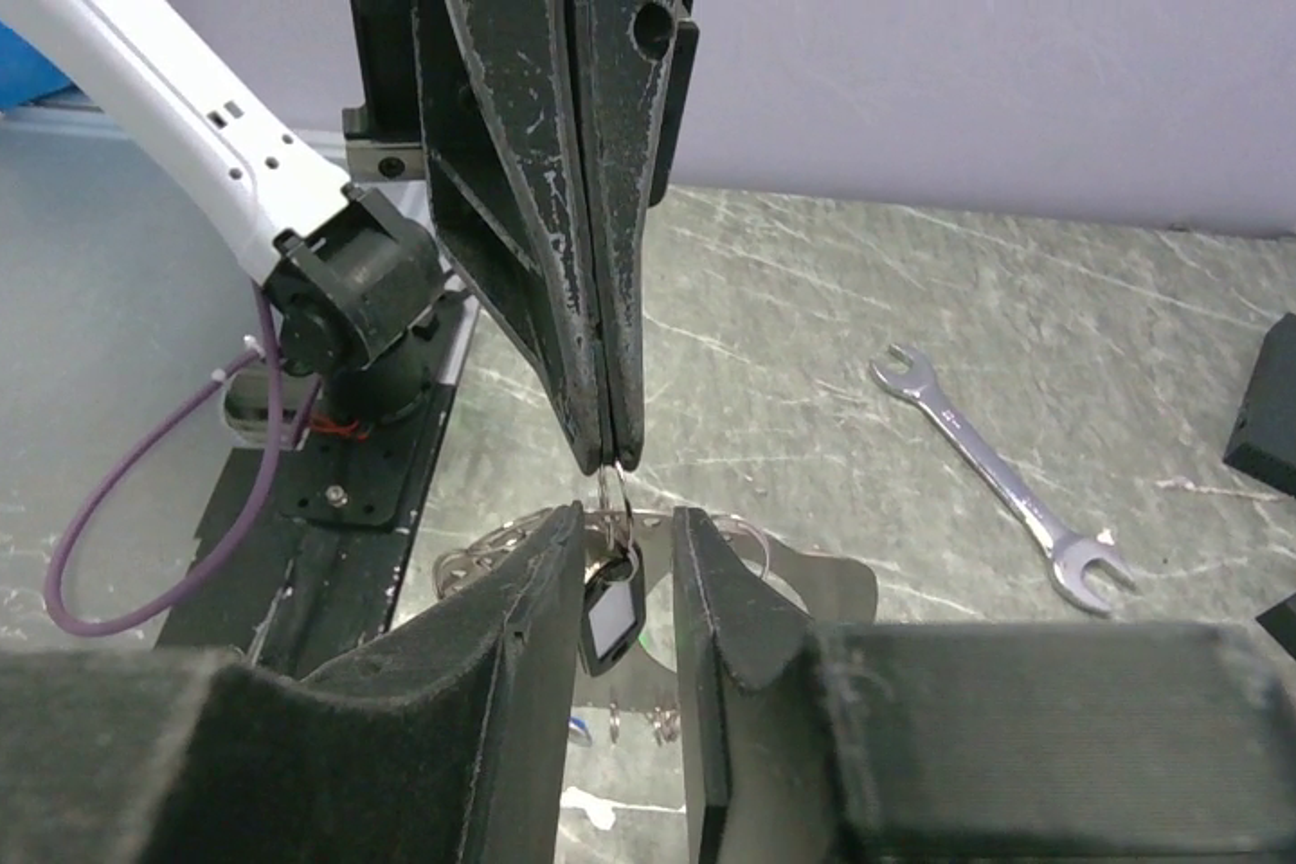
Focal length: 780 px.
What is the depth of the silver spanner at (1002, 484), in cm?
51.3
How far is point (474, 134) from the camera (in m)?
0.165
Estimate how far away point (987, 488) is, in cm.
51.6
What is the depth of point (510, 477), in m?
0.500
